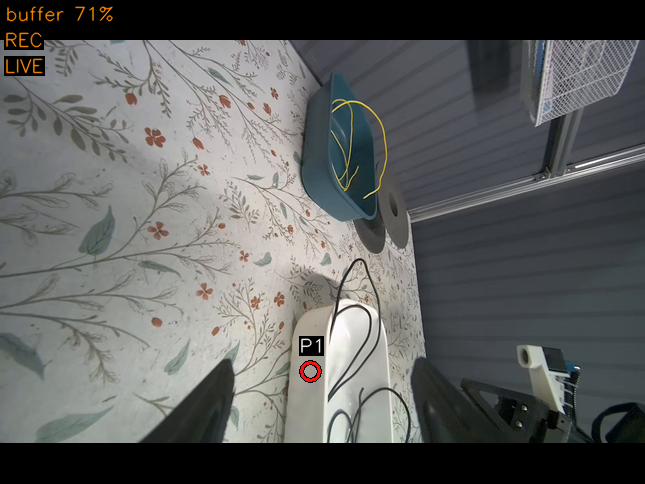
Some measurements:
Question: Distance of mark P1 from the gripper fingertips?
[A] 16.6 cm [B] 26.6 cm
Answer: A

